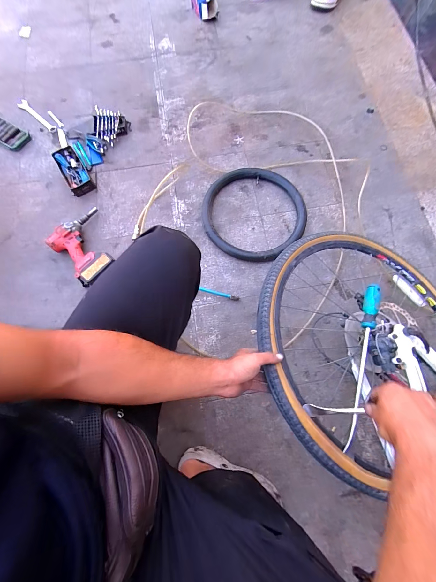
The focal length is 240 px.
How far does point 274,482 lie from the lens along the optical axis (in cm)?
67.1

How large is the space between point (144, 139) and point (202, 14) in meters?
0.787

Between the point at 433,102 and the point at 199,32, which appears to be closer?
the point at 433,102

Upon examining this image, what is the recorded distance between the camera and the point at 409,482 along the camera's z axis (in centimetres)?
22.6

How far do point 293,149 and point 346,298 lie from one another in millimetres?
637

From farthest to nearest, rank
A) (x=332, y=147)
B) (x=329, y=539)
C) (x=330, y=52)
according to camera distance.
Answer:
(x=330, y=52) → (x=332, y=147) → (x=329, y=539)

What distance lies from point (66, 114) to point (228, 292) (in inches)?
41.74

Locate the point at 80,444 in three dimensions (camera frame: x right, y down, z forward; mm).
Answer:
(-178, 199, 312)

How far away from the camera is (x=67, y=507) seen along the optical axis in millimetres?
270

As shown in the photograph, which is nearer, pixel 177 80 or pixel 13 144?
pixel 13 144

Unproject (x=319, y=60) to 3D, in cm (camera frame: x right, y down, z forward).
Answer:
(47.0, -106.0, 110.7)

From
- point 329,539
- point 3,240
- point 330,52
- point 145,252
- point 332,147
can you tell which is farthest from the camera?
point 330,52

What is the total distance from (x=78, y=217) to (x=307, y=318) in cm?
89.4

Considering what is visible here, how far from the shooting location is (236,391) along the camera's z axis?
0.448 metres

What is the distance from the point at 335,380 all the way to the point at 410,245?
56.3cm

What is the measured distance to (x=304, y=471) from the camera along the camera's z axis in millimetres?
675

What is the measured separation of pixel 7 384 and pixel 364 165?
1195mm

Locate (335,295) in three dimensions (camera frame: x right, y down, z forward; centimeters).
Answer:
(40.0, 1.7, 81.7)

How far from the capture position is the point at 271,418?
2.355ft

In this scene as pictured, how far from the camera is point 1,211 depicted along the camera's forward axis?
919 mm

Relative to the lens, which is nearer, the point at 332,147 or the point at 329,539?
the point at 329,539

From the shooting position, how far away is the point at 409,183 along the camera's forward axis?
0.944m

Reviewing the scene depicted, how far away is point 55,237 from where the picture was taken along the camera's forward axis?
0.814m
